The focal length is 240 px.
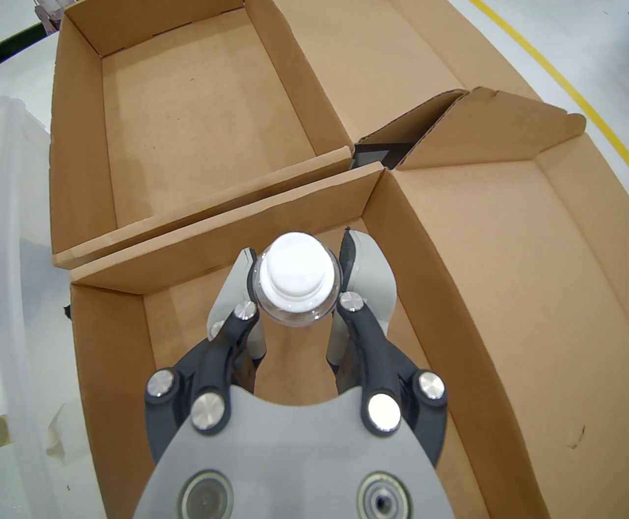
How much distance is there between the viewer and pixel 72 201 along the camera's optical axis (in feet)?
0.569

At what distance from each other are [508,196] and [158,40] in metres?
0.433

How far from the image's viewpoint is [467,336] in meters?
0.130

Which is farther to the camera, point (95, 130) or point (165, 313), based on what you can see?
point (95, 130)

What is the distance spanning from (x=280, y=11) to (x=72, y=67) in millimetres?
224

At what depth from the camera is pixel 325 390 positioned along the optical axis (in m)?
0.176

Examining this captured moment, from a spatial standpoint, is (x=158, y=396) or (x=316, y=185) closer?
(x=158, y=396)

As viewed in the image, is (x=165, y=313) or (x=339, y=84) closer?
(x=339, y=84)

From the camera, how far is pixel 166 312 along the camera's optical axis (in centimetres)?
19.4

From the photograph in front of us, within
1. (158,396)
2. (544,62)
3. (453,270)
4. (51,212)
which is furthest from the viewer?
(544,62)

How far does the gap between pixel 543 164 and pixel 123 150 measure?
435 mm

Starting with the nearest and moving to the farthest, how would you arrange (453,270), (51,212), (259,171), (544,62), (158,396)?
(158,396) → (453,270) → (51,212) → (259,171) → (544,62)

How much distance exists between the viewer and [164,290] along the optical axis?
19.9 cm

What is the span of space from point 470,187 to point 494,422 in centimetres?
15.0

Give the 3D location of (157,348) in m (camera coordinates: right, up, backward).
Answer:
(-0.121, -0.078, -0.186)

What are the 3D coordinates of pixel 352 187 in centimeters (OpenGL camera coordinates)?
(2.9, 4.2, -15.3)

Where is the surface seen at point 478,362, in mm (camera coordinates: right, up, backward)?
(96, -62, -126)

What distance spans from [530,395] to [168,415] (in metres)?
0.171

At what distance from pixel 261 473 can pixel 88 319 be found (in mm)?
158

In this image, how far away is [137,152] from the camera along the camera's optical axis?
237 mm

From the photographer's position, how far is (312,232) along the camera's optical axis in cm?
20.2

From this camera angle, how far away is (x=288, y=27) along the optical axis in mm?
188

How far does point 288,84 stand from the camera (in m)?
0.236
